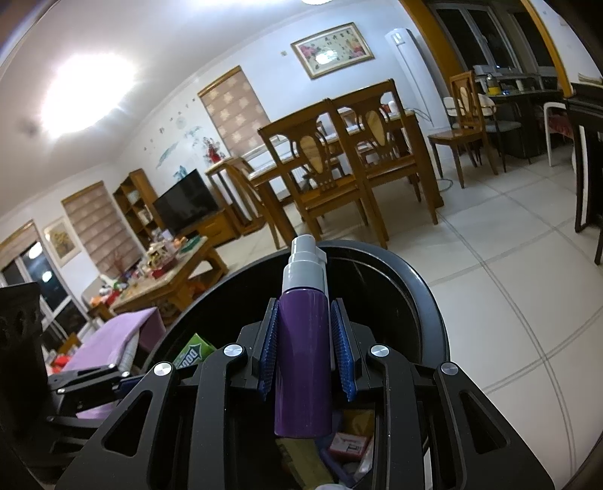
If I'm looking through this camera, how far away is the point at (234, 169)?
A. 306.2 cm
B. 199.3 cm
B
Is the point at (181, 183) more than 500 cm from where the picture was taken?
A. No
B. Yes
A
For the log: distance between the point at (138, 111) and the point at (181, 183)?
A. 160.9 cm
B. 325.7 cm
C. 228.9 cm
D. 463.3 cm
A
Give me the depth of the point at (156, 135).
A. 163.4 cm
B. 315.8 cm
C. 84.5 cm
B
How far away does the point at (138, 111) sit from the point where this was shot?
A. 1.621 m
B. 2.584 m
B
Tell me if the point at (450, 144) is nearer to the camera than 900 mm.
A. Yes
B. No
B
